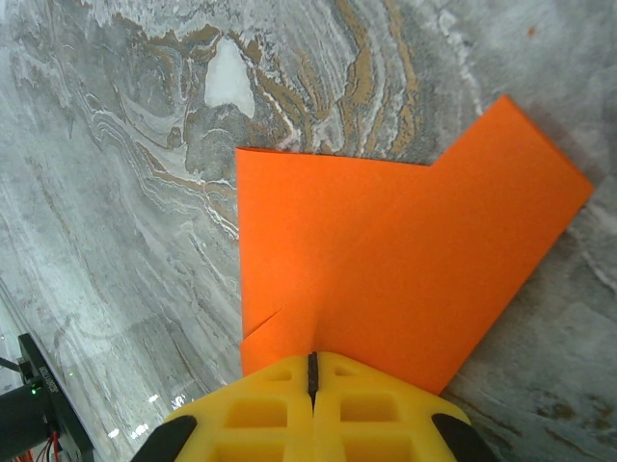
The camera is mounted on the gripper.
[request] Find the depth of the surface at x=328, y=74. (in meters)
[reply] 0.075 m.
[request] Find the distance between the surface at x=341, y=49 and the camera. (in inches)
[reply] Roughly 2.8 in from the viewpoint.
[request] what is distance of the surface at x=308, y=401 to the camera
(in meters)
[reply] It's about 0.067 m away.
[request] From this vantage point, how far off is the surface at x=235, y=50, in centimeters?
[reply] I'd estimate 9.2 cm.
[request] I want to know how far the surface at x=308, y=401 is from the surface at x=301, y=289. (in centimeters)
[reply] 2.9 cm or so.
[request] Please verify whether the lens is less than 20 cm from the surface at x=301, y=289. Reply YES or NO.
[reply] YES
